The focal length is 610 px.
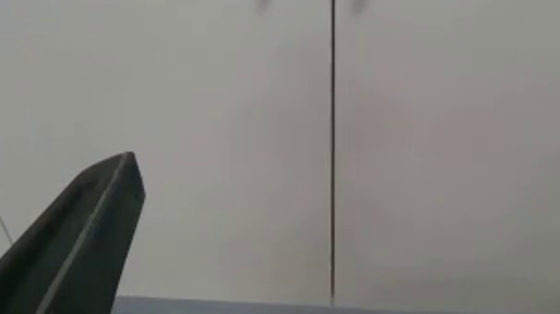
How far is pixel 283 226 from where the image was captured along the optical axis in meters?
0.670

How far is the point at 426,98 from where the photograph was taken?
1.798 ft

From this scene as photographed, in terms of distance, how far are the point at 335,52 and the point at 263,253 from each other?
27.5 cm

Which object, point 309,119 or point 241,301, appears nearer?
point 309,119

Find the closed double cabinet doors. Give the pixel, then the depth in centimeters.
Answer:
(511,78), 52.3 centimeters

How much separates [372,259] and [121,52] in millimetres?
353

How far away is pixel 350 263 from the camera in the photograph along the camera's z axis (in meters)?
0.696

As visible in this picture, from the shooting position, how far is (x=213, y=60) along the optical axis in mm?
554

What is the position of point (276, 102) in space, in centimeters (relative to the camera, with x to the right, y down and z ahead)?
(-0.2, -5.1, 57.3)

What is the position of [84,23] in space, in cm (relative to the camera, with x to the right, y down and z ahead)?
(-17.2, -11.7, 54.9)

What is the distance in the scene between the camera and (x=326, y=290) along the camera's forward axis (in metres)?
0.730

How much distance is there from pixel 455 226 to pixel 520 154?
112mm

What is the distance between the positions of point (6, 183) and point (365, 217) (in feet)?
1.306

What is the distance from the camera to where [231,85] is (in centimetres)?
56.8

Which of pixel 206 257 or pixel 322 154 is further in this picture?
pixel 206 257

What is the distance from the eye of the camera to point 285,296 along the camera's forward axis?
29.36 inches

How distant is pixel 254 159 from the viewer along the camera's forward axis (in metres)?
0.618
